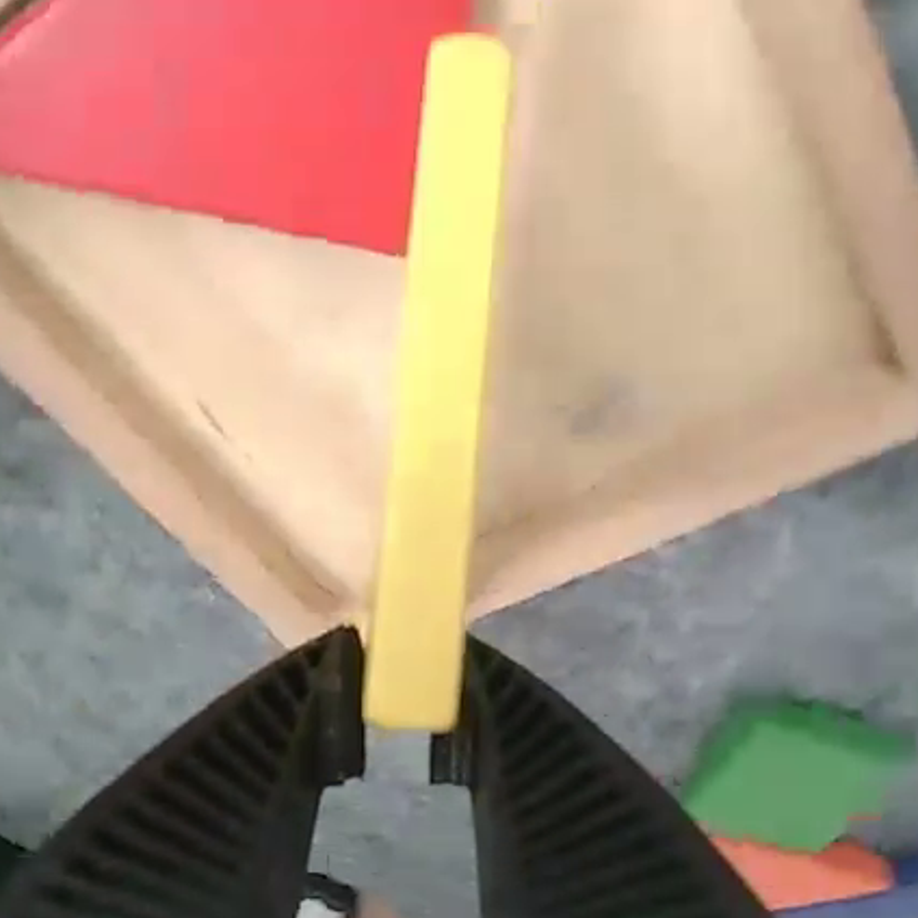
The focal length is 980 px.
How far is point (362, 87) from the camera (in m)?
0.130
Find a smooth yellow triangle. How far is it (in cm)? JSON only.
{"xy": [442, 351], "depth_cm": 12.1}
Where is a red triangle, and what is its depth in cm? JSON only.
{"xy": [254, 107], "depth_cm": 13.1}
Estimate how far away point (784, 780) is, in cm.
20.4
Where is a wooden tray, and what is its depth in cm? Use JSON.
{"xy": [730, 312], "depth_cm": 15.2}
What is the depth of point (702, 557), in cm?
18.4
